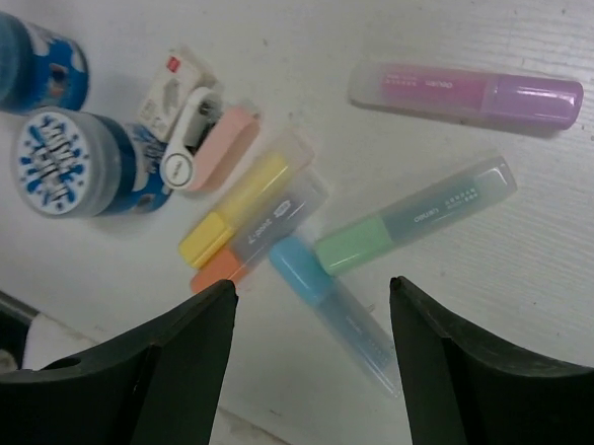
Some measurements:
Give the horizontal direction the green highlighter at (485,184) has to move in to be centred in the image.
Options: right | left
left
Hey, how would you shift the green highlighter at (485,184) so it ends up where the pink highlighter at (539,101) is? Use the camera's left/right, up/down and forward/back.
Options: left: 0.023m, up: 0.041m, back: 0.012m | right: 0.023m, up: 0.041m, back: 0.012m | left: 0.023m, down: 0.041m, back: 0.012m | right: 0.023m, down: 0.041m, back: 0.012m
right: 0.023m, up: 0.041m, back: 0.012m
